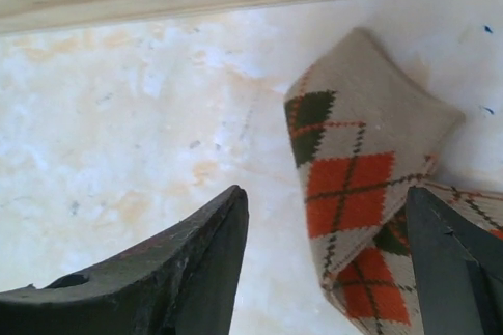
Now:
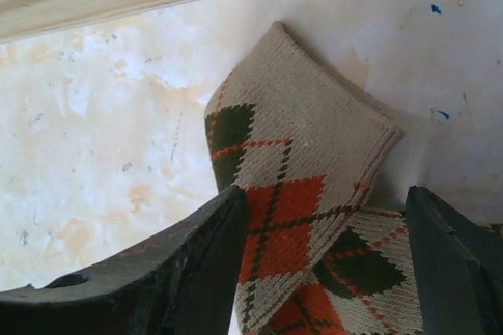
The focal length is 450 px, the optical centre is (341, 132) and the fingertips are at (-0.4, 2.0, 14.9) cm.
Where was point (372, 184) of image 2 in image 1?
[439, 158]
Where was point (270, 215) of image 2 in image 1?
[348, 180]
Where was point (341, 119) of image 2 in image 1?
[409, 109]
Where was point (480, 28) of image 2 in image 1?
out of view
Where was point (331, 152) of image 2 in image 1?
[400, 134]
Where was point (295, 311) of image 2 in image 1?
[352, 270]
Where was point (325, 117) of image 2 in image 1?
[394, 106]
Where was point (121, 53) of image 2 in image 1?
[202, 44]
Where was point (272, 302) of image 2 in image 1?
[350, 250]
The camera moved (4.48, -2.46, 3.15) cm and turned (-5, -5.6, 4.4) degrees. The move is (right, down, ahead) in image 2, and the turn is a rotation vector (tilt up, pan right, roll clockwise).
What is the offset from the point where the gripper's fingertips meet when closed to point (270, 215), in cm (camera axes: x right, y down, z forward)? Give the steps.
In image 1: (348, 180)
Lens distortion: small
Corrected for the turn = (348, 180) rotated by (5, 5.6, -4.4) degrees = (394, 138)
Parallax in x = 394 - 270 = 124 px
Pixels from centre = 394 - 341 = 53 px
Depth = (focal length · move right - pixels from centre · move ahead) / parallax = (450 · 4.48 - 53 · 3.15) / 124 = (2016 - 166.95) / 124 = 1849.05 / 124 = 14.9 cm
Right of the camera = (x - centre x) · depth / focal length = (270 - 341) · 14.9 / 450 = -2.4 cm
Down from the camera = (y - centre y) · depth / focal length = (215 - 132) · 14.9 / 450 = 2.7 cm
From the fingertips = (right, down, depth) - fingertips = (-2.4, 2.7, 14.9) - (-0.4, 2.0, 14.9) = (-2.0, 0.7, 0.0) cm
If I closed now, would that point be between the fingertips? yes
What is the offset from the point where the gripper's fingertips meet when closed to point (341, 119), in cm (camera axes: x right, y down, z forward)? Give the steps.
In image 1: (409, 109)
Lens distortion: small
Corrected for the turn = (409, 109) rotated by (5, 5.6, -4.4) degrees = (452, 61)
Parallax in x = 452 - 341 = 111 px
Pixels from centre = 452 - 341 = 111 px
Depth = (focal length · move right - pixels from centre · move ahead) / parallax = (450 · 4.48 - 111 · 3.15) / 111 = (2016 - 349.65) / 111 = 1666.35 / 111 = 15.0 cm
Right of the camera = (x - centre x) · depth / focal length = (341 - 341) · 15.0 / 450 = 0.0 cm
Down from the camera = (y - centre y) · depth / focal length = (119 - 132) · 15.0 / 450 = -0.4 cm
From the fingertips = (right, down, depth) - fingertips = (0.0, -0.4, 15.0) - (-0.4, 2.0, 14.9) = (0.4, -2.4, 0.1) cm
If I closed now, would that point be between the fingertips? no
